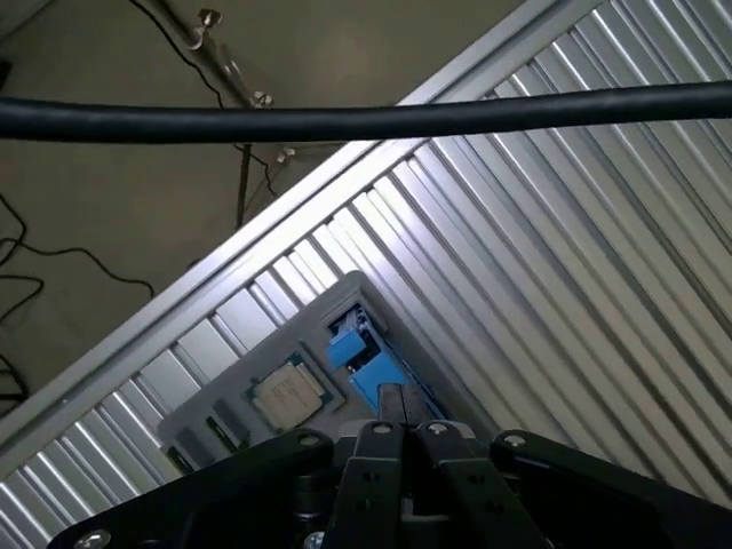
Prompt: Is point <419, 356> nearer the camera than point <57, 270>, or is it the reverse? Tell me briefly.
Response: Closer: point <419, 356>

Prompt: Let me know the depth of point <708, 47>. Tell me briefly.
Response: 35 cm, roughly.

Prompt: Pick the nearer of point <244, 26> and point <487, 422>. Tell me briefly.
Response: point <487, 422>

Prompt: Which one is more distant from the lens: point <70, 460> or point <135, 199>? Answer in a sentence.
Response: Point <135, 199>, it's more distant.

